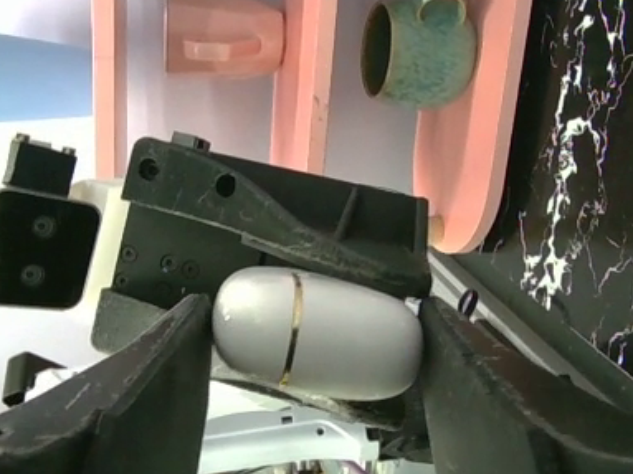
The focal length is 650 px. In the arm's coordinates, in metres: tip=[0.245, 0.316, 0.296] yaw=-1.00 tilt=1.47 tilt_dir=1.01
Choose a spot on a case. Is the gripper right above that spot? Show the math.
Case: at (314, 332)
Where the gripper would land: right of the picture
Gap right in the picture ~ 0.022 m (measured in the arm's xy plane; from this camera angle, the point appears left of the landing spot)
Gap up in the picture ~ -0.008 m
Picture right, in the arm's axes = (cos(yaw), sin(yaw)) = (cos(-1.00), sin(-1.00)) = (0.540, -0.841)
Picture up, in the arm's axes = (-sin(yaw), cos(yaw)) = (0.841, 0.540)
Move = gap right * picture right + gap up * picture up = 0.022 * (0.540, -0.841) + (-0.008) * (0.841, 0.540) = (0.005, -0.023) m
Goal = tip + move = (0.245, 0.316) + (0.005, -0.023) = (0.250, 0.293) m
Distance to move = sqrt(0.005**2 + (-0.023)**2) = 0.024 m
Lined up (within 0.02 m)? 0.024 >= 0.02, so no
